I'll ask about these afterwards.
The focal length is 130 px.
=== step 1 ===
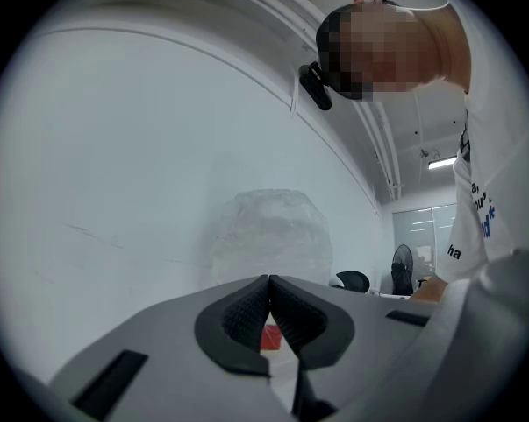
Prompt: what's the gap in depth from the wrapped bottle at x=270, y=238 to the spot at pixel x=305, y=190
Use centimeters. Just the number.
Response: 47.3

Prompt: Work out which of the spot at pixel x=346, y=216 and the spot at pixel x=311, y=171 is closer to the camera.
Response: spot at pixel x=311, y=171

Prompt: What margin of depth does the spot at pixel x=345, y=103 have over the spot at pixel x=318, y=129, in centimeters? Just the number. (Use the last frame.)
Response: 38.8

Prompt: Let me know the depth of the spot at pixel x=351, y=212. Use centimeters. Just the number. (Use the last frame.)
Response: 108.6

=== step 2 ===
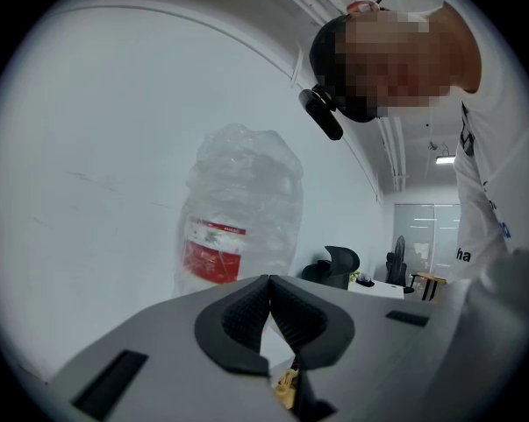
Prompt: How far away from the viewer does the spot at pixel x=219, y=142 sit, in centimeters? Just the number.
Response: 19.8

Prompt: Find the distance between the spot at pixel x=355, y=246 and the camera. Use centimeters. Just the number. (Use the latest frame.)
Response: 121.1

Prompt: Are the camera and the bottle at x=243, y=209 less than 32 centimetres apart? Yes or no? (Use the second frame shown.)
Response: yes

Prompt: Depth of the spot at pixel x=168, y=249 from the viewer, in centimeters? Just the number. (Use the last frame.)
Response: 30.5

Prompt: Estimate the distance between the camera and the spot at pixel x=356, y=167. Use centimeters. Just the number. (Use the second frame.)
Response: 125.9

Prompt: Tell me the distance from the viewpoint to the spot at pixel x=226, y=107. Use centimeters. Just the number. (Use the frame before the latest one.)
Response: 44.0

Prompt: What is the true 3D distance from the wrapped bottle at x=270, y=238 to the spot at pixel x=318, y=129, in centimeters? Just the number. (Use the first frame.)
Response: 110.1

